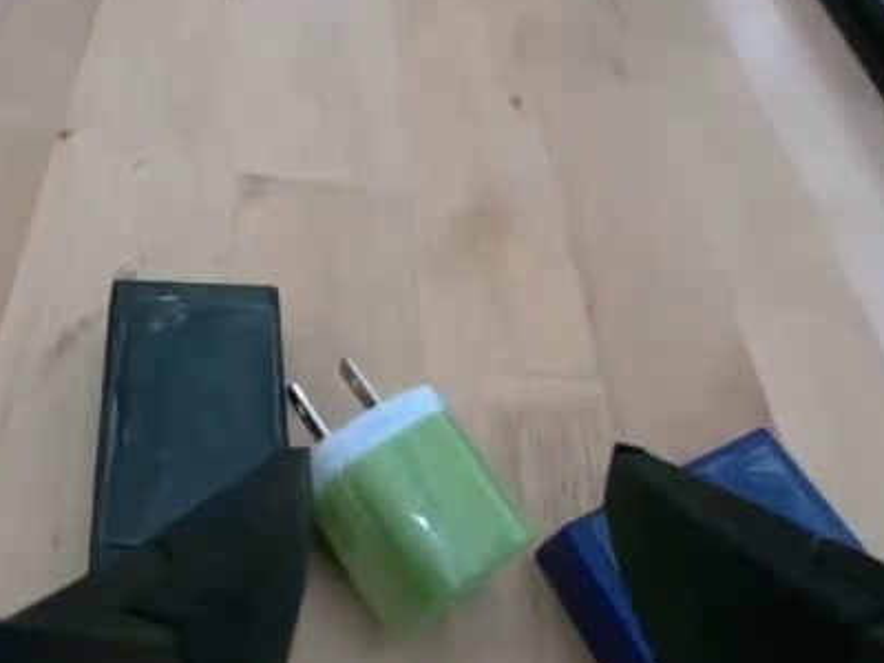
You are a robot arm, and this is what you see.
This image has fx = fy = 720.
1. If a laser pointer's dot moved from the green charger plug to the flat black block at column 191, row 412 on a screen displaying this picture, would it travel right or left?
left
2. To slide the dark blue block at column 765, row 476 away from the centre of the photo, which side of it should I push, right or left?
left
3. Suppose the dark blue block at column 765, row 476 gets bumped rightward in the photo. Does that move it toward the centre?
no
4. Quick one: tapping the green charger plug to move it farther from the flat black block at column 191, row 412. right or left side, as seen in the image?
left
